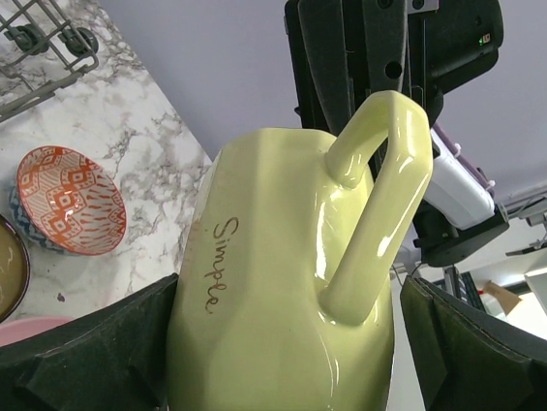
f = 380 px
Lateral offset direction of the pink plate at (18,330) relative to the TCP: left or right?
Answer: left
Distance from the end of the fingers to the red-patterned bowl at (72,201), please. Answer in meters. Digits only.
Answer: 0.383
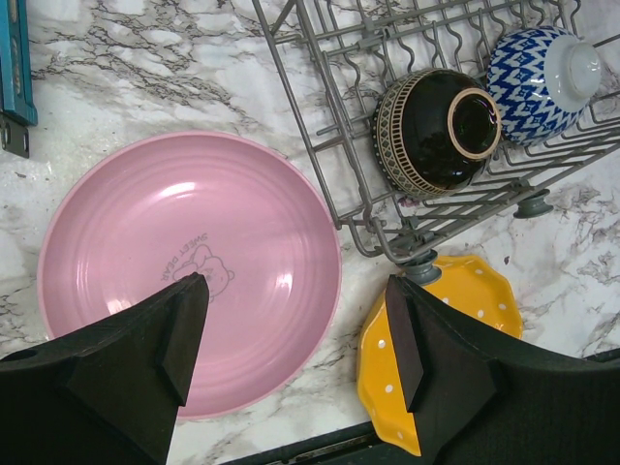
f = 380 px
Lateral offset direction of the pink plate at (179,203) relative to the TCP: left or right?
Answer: left
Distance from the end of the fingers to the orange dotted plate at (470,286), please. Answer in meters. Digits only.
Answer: 0.289
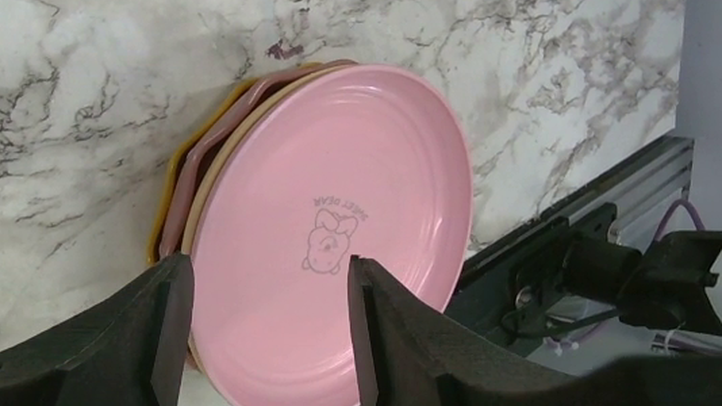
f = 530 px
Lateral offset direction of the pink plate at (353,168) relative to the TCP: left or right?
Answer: right
